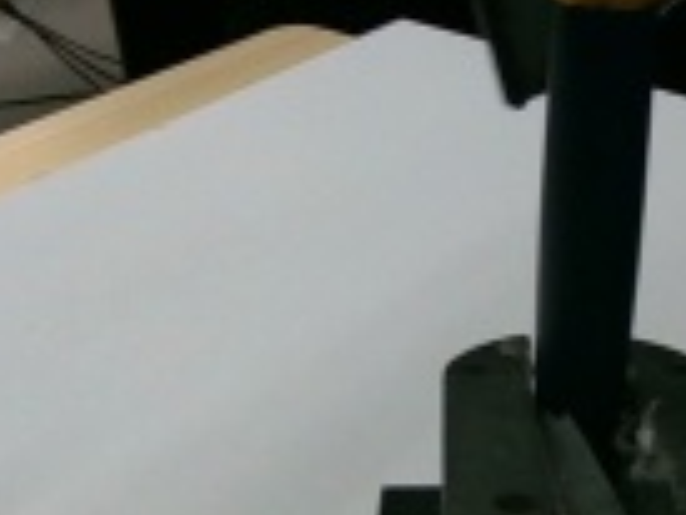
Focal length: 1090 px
[request] Now find how far pixel (678, 212) is from the upright brush located at (588, 182). (Unit: cm) Tell me briefly.
[reply] About 40.5 cm, straight-line.
[request] Is pixel (678, 212) further away from the camera than pixel (363, 377)? (Y/N)
[reply] Y
[request] What margin of depth does pixel (87, 47) have over pixel (262, 57)? (Unit: cm) Tell me briefly.
[reply] Roughly 126.1 cm.
